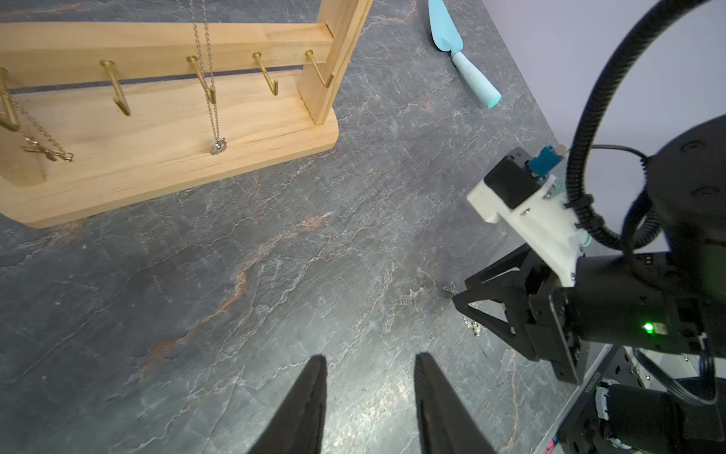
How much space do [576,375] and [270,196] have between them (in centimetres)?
27.0

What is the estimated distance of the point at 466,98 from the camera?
417 millimetres

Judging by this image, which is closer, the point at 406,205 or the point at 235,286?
the point at 235,286

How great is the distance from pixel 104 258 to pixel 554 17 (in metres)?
0.759

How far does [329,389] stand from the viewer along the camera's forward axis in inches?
8.23

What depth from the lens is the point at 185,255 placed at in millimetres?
195

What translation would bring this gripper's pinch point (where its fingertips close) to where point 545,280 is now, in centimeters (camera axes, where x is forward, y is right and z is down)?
(7.8, 12.2, -1.5)

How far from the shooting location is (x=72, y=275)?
167mm

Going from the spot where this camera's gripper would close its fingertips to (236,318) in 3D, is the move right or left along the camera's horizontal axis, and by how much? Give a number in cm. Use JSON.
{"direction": "left", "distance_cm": 10.0}

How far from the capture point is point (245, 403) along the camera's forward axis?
0.184 meters

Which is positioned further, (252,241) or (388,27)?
(388,27)

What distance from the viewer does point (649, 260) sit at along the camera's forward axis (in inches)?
5.72

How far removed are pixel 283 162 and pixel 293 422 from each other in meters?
0.223

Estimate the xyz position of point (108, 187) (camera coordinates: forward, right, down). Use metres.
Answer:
(0.179, -0.181, -0.024)

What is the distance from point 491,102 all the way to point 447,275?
0.277 metres

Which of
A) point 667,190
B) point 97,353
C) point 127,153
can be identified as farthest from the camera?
point 127,153

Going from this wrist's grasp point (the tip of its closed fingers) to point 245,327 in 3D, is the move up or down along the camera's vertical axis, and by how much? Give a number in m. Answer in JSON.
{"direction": "down", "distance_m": 0.025}

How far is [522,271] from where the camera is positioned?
183 mm

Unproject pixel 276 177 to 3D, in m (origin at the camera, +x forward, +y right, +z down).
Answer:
(0.244, -0.086, -0.042)

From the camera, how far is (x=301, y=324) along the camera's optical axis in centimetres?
21.4

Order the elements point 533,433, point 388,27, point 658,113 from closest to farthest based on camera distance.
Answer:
1. point 533,433
2. point 388,27
3. point 658,113

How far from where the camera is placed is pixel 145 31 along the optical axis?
0.459 feet

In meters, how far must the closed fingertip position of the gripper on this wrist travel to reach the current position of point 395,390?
0.165

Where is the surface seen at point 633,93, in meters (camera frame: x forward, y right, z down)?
(0.444, 0.467, -0.214)

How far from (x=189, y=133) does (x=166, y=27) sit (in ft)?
0.266

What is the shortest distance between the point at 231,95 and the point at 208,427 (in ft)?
0.820
